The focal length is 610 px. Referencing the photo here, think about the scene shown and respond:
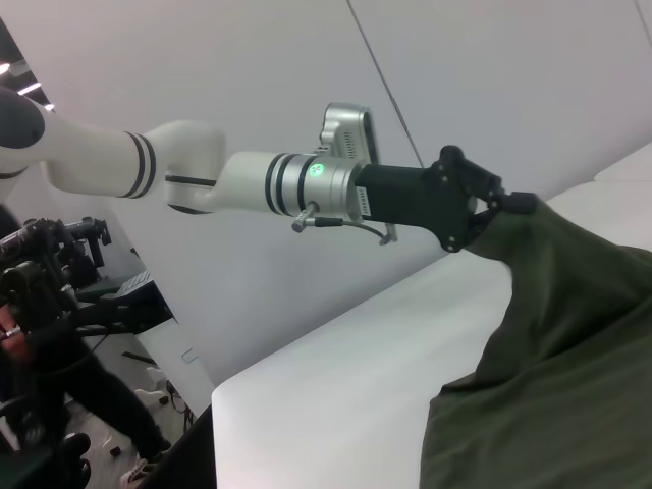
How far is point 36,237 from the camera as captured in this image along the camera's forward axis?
149.8cm

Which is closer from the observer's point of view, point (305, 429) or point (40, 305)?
point (305, 429)

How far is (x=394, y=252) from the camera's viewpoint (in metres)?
0.877

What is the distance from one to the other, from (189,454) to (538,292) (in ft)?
1.708

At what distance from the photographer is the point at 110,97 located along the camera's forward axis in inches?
30.54

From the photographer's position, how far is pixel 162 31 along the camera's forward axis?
2.547 feet

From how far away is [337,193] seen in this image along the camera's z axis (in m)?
0.516

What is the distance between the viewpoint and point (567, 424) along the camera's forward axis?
1.274 ft

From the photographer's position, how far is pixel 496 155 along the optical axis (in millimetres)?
892

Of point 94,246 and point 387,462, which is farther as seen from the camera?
point 94,246

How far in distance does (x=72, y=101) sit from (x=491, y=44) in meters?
0.561

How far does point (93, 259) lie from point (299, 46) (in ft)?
4.662

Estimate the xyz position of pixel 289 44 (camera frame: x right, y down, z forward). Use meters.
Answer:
(-0.055, -0.264, 0.809)

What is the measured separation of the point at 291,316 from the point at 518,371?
1.435 ft

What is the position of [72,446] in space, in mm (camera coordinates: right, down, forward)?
(-765, 591, 1838)

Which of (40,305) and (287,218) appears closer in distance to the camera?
(287,218)

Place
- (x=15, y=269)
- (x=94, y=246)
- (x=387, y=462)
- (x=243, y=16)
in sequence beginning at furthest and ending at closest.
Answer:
(x=94, y=246), (x=15, y=269), (x=243, y=16), (x=387, y=462)

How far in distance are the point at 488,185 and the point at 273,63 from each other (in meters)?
0.435

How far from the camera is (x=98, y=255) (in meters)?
1.999

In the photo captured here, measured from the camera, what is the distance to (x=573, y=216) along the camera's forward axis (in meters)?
0.772

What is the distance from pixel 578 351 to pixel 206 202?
1.174 feet

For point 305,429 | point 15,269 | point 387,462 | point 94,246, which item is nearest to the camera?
point 387,462

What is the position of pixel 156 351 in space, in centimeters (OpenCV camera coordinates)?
(-46.9, 28.2, 165.3)
